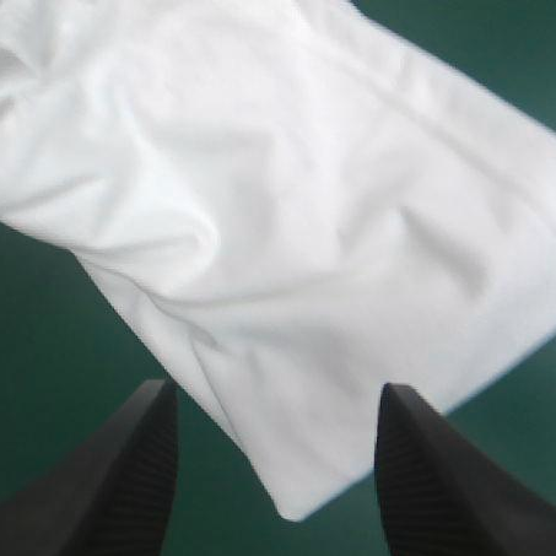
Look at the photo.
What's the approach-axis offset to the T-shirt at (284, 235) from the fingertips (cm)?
14.1
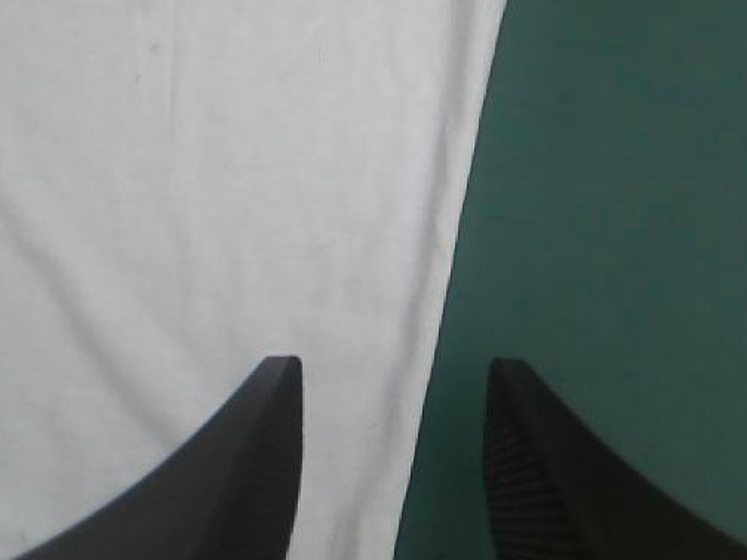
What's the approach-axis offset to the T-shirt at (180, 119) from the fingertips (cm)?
20.3
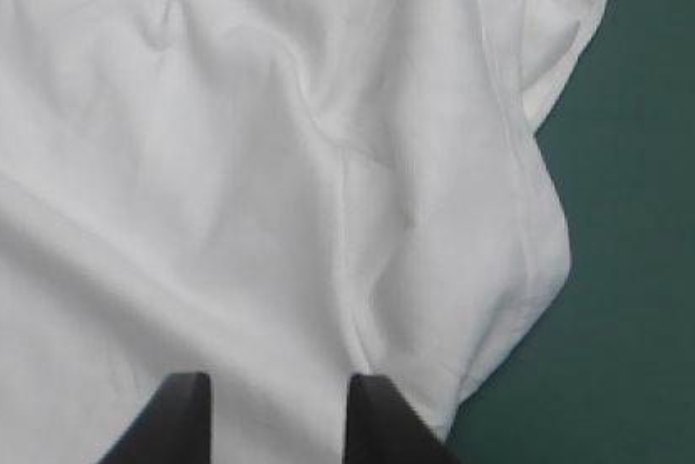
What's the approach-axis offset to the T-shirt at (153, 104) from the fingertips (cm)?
22.4
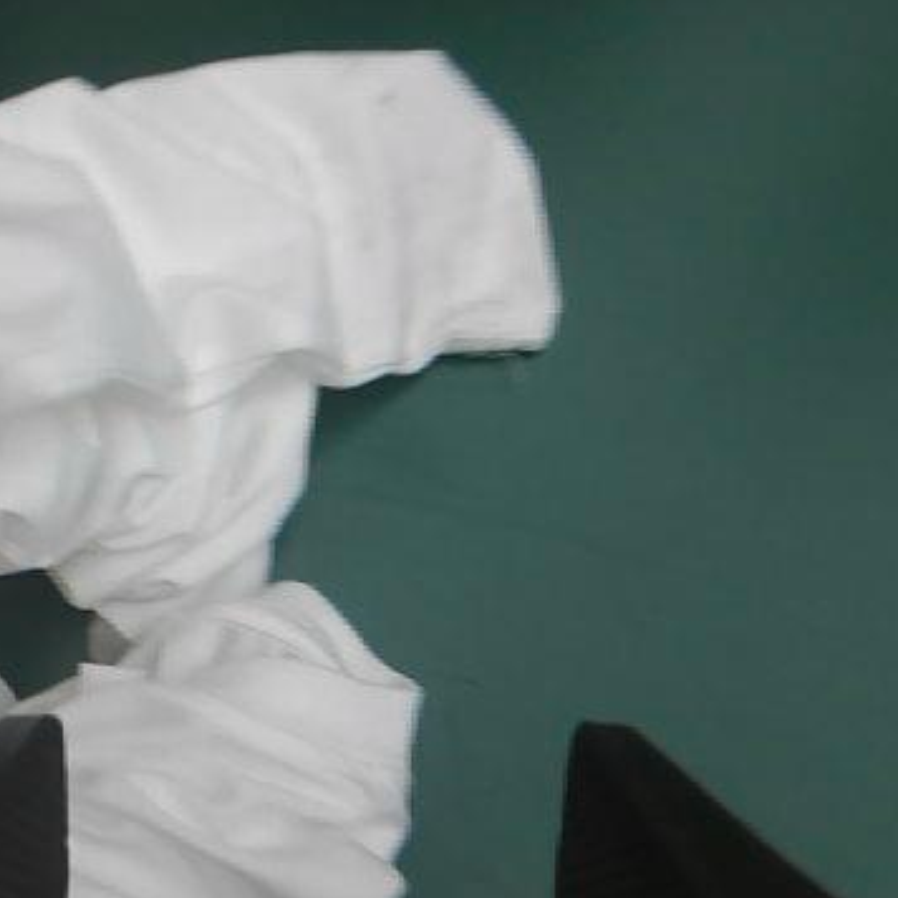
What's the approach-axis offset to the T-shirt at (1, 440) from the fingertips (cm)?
12.1
